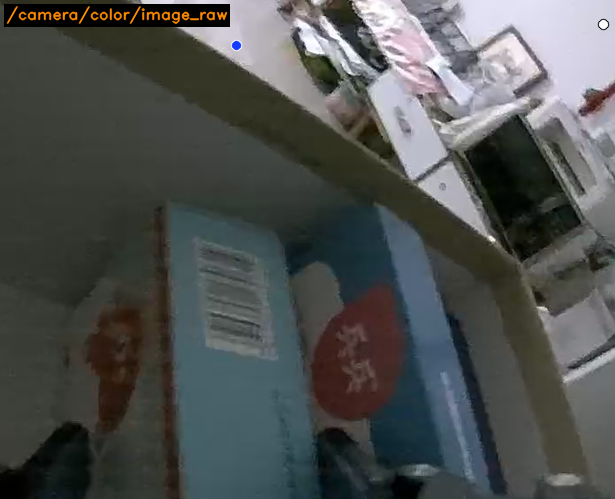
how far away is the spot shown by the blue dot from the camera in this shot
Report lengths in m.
2.38
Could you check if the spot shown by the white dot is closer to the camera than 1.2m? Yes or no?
No.
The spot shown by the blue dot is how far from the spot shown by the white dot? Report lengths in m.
1.38
